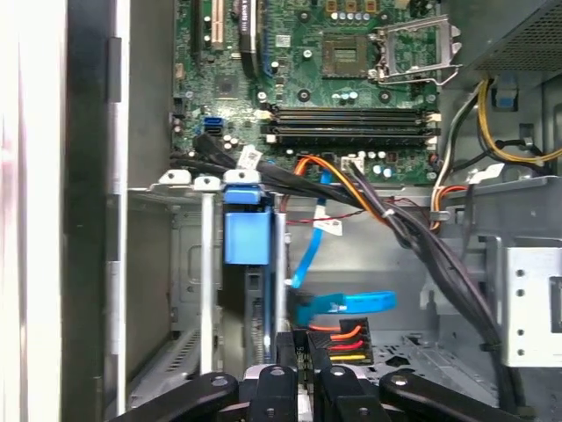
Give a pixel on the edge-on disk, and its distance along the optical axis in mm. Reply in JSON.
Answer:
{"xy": [248, 238], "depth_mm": 178}

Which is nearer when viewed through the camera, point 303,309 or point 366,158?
point 303,309

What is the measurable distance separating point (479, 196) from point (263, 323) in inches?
7.30

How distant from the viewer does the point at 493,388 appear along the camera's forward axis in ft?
0.778

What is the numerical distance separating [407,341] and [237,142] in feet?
0.794

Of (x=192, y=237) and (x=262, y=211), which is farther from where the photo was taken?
(x=192, y=237)

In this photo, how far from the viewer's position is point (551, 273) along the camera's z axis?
17.6cm

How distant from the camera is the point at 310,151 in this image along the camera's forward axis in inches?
12.39

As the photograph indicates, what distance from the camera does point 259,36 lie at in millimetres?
263

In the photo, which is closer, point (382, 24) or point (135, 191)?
point (135, 191)

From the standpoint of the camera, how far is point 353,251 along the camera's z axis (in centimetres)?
33.9

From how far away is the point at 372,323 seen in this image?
33.8cm

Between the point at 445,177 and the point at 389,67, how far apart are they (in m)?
0.113

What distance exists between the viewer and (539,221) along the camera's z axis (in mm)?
200

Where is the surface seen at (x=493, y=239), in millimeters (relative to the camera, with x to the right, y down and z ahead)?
(144, 17, 232)

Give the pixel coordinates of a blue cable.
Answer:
[342, 303]

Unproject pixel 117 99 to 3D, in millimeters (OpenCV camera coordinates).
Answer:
(-78, -56, 167)

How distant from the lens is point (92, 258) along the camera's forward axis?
161 millimetres

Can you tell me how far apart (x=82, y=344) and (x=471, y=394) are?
8.99 inches
